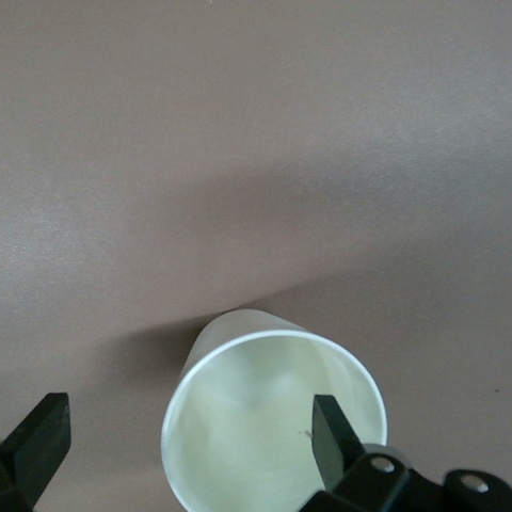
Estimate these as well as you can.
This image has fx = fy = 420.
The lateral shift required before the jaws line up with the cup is 2.0 cm to the right.
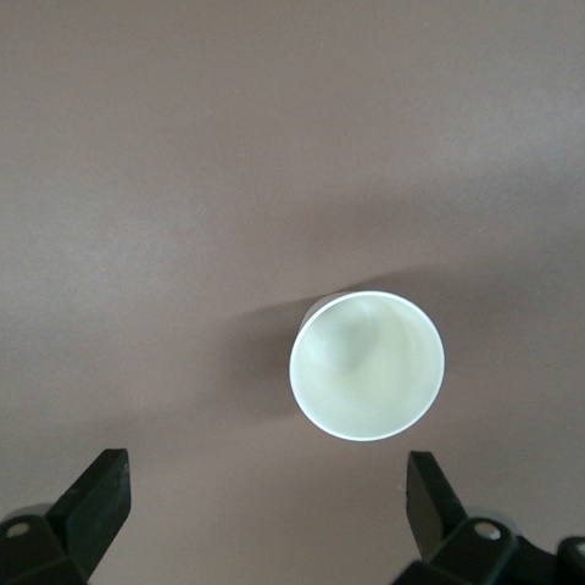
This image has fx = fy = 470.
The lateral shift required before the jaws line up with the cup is 5.8 cm to the right.
